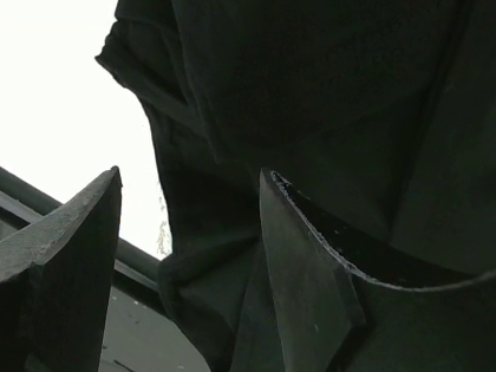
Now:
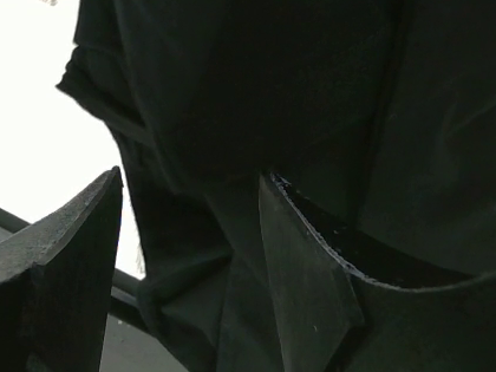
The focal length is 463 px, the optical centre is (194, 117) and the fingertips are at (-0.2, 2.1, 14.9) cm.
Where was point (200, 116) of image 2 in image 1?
[251, 84]
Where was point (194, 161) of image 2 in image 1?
[242, 129]
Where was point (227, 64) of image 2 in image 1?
[283, 32]
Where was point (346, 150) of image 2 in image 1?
[395, 125]
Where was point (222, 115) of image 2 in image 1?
[274, 83]
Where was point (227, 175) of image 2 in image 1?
[275, 143]
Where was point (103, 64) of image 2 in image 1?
[145, 36]
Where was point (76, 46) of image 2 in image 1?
[117, 20]
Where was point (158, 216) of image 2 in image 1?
[187, 193]
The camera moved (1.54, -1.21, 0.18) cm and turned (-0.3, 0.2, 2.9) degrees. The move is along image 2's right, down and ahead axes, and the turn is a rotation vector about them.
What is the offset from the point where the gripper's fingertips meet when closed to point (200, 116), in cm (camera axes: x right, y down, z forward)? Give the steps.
Same point in image 1: (251, 84)
Lens distortion: small
Corrected for the turn = (251, 84) rotated by (0.3, -0.2, -2.9) degrees = (248, 79)
Parallax in x = 248 − 200 = 48 px
Pixels from centre = 248 − 194 = 54 px
Depth = (focal length × move right − pixels from centre × move ahead) ÷ parallax = (463 × 1.54 − 54 × 0.18) ÷ 48 = (713.02 − 9.72) ÷ 48 = 703.3 ÷ 48 = 14.7 cm
Right of the camera = (x − centre x) × depth ÷ focal length = (200 − 194) × 14.7 ÷ 463 = 0.2 cm
Down from the camera = (y − centre y) × depth ÷ focal length = (116 − 117) × 14.7 ÷ 463 = 0.0 cm
From the fingertips = (right, down, depth) − fingertips = (0.2, 0.0, 14.7) − (-0.2, 2.1, 14.9) = (0.4, -2.1, -0.2) cm
Between the fingers? maybe
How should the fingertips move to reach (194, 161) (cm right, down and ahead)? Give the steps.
Same point in image 1: (242, 129)
Lens distortion: small
Corrected for the turn = (242, 129) rotated by (0.3, -0.2, -2.9) degrees = (241, 124)
Parallax in x = 241 − 194 = 47 px
Pixels from centre = 241 − 194 = 47 px
Depth = (focal length × move right − pixels from centre × move ahead) ÷ parallax = (463 × 1.54 − 47 × 0.18) ÷ 47 = (713.02 − 8.46) ÷ 47 = 704.56 ÷ 47 = 15.0 cm
Right of the camera = (x − centre x) × depth ÷ focal length = (194 − 194) × 15.0 ÷ 463 = 0.0 cm
Down from the camera = (y − centre y) × depth ÷ focal length = (161 − 117) × 15.0 ÷ 463 = 1.4 cm
From the fingertips = (right, down, depth) − fingertips = (0.0, 1.4, 15.0) − (-0.2, 2.1, 14.9) = (0.2, -0.7, 0.1) cm
Between the fingers? maybe
